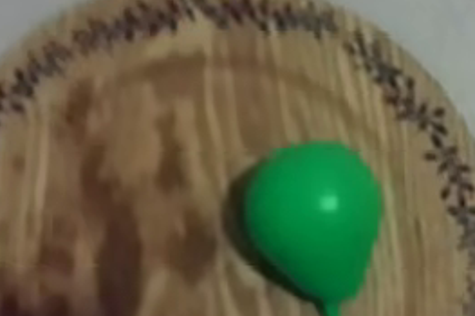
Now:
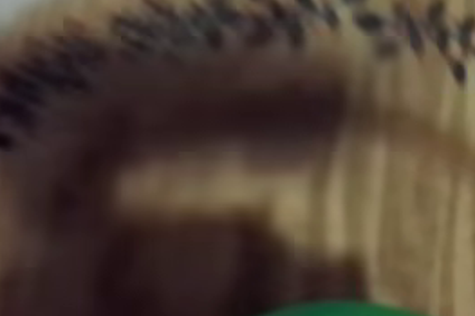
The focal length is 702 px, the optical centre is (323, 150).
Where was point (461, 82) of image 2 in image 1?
[266, 32]
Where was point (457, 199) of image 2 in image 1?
[278, 94]
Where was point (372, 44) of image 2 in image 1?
[214, 22]
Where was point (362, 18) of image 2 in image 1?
[206, 11]
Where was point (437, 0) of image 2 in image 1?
out of view
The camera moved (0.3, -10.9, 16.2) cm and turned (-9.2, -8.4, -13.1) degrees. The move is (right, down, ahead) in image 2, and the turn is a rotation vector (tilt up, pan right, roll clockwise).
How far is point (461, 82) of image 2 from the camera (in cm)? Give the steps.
Match in image 1: (266, 32)
Lens distortion: small
With the camera's turn undone = (266, 32) rotated by (9.2, 8.4, 13.1) degrees = (411, -86)
Parallax in y = -86 - 82 = -168 px
Pixels from centre = -86 - 150 = -236 px
Depth = (focal length × move down - pixels from centre × move ahead) / parallax = (702 × (-10.9) - (-236) × 16.2) / (-168) = (-7651.8 - (-3823.2)) / (-168) = -3828.6 / (-168) = 22.8 cm
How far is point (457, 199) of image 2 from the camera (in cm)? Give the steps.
Match in image 1: (278, 94)
Lens distortion: small
With the camera's turn undone = (278, 94) rotated by (9.2, 8.4, 13.1) degrees = (408, -19)
Parallax in y = -19 - 199 = -218 px
Pixels from centre = -19 - 150 = -169 px
Depth = (focal length × move down - pixels from centre × move ahead) / parallax = (702 × (-10.9) - (-169) × 16.2) / (-218) = (-7651.8 - (-2737.8)) / (-218) = -4914 / (-218) = 22.5 cm
